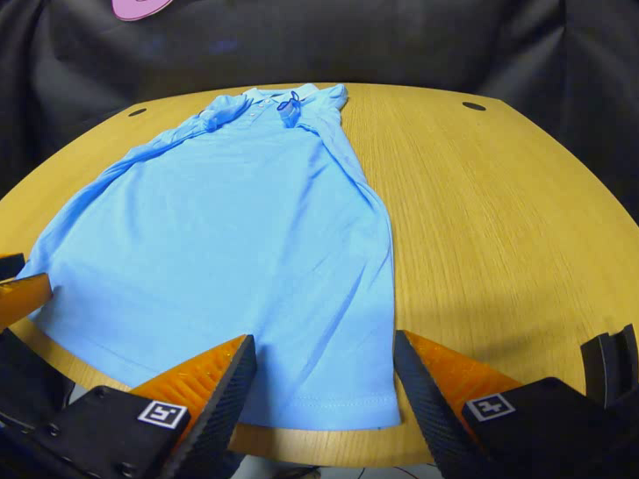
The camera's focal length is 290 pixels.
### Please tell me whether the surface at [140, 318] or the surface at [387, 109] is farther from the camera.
The surface at [387, 109].

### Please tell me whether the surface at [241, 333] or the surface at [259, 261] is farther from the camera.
The surface at [259, 261].

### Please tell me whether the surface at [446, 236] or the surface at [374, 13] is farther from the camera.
The surface at [374, 13].

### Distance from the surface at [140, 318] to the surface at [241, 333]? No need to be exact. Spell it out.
Eighty-three millimetres.

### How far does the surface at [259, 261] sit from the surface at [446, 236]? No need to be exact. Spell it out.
One hundred fifty-five millimetres.

